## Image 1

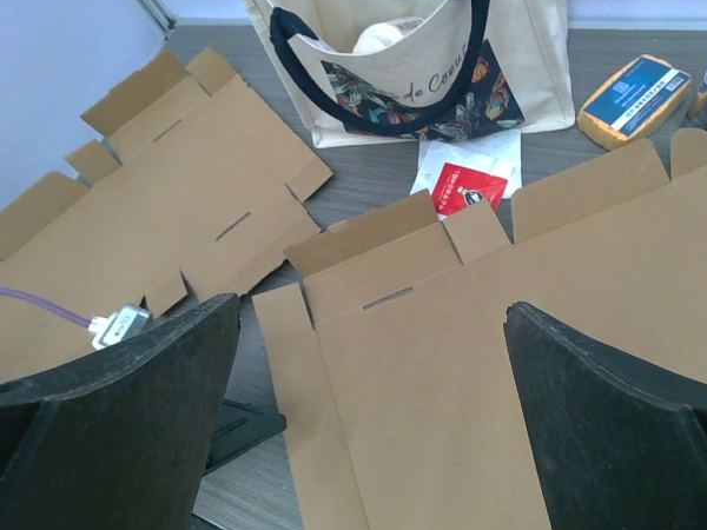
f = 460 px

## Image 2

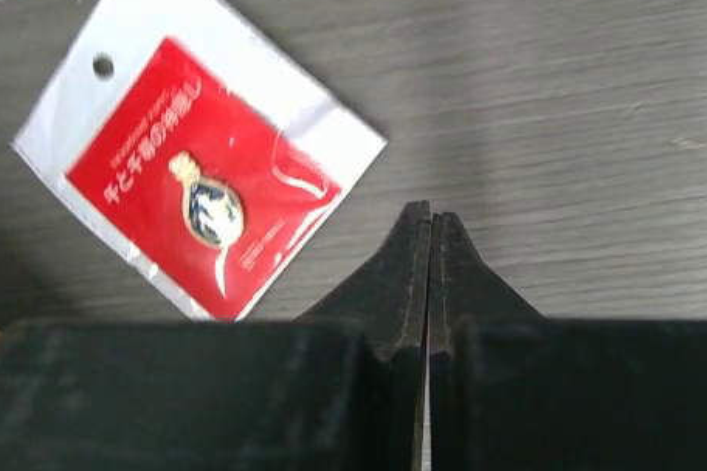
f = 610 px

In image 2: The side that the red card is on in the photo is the left.
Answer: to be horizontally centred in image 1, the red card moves left.
